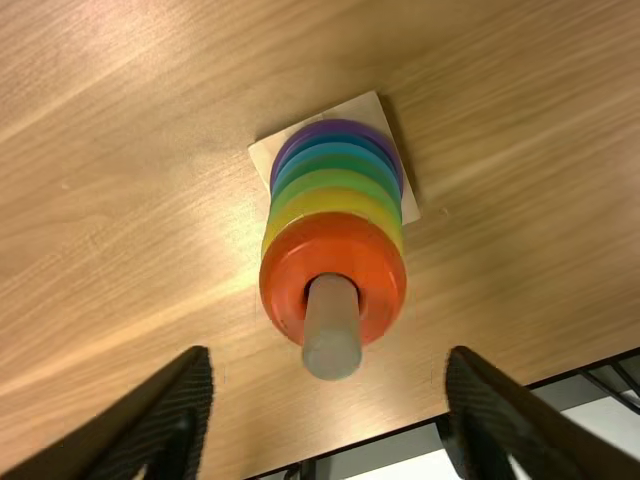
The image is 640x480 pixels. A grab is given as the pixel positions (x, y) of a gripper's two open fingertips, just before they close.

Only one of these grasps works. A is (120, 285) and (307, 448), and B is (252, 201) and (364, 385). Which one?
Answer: B

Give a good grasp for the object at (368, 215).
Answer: [[243, 175], [426, 376]]

